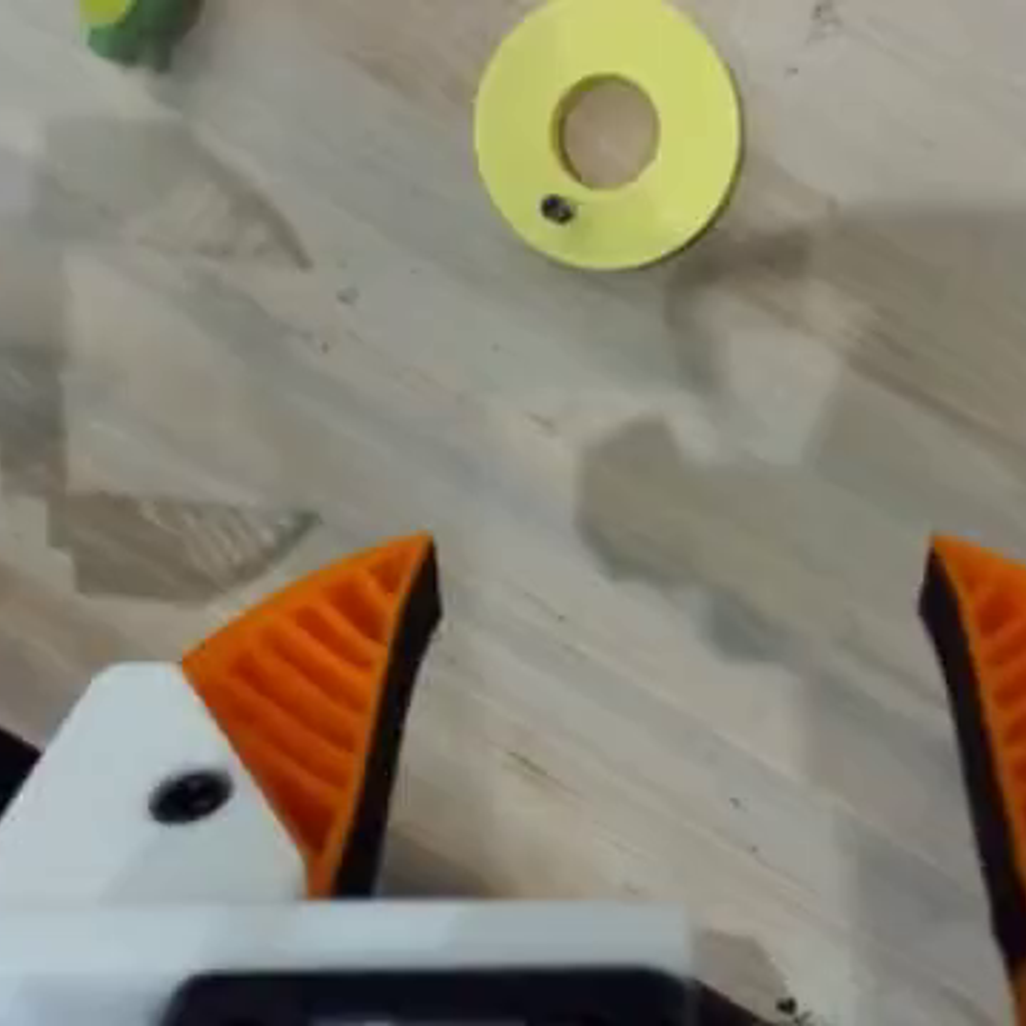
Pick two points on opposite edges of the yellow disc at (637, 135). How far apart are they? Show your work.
Real size ≈ 8.6 cm
Opposite edges: (477, 135), (739, 135)
Size in the image = 739 − 477 = 262 px
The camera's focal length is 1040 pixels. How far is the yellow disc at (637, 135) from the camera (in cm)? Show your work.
Depth = focal length × real size / size in the image = 1040 × 8.6 / 262 = 34.1 cm
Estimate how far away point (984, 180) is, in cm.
34.3
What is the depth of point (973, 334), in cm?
35.5
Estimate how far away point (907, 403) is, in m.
0.363
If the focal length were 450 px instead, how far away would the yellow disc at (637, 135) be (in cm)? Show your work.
Depth = focal length × real size / size in the image = 450 × 8.6 / 262 = 14.8 cm
